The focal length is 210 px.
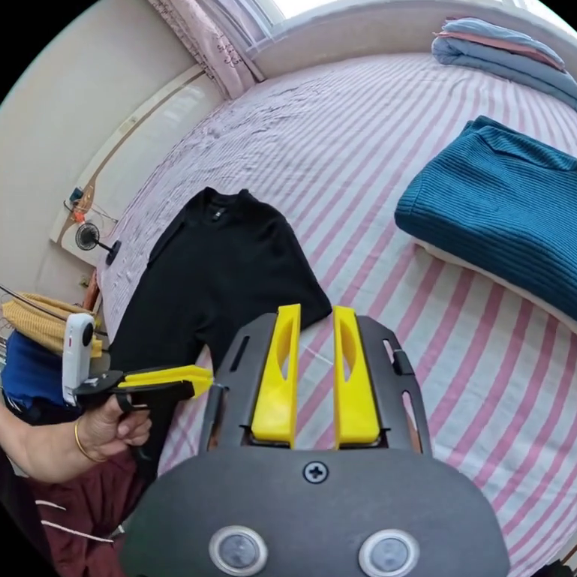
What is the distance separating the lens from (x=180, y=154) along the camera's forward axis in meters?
1.580

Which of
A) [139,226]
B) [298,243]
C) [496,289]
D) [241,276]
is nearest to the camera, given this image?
[496,289]

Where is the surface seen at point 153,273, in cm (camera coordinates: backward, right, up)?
(-72.7, -52.2, 6.6)

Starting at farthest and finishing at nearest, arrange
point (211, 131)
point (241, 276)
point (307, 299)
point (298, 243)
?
1. point (211, 131)
2. point (241, 276)
3. point (298, 243)
4. point (307, 299)

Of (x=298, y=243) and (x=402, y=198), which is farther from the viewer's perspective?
(x=298, y=243)

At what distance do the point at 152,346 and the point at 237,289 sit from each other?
0.363 metres

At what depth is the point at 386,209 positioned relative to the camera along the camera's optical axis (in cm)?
32.6

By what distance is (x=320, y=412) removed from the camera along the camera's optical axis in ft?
0.789

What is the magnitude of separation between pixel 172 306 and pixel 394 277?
55.6 centimetres

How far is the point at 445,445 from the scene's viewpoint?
0.142m

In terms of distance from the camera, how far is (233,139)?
98.4 cm

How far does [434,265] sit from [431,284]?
0.033 metres

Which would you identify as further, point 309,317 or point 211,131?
point 211,131

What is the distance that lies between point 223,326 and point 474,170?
0.508 metres

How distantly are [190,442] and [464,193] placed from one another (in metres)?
0.645

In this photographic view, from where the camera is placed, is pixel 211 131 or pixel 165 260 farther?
pixel 211 131

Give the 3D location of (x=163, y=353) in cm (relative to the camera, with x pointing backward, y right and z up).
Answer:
(-49.6, -33.9, -16.4)

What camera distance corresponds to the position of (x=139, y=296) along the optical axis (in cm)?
72.8

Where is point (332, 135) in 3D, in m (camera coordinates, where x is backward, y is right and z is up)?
(-0.522, 0.112, 0.454)

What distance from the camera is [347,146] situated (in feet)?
1.518

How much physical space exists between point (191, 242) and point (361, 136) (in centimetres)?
58.7

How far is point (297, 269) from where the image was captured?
0.356 m

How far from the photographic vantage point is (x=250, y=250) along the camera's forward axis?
0.451 metres
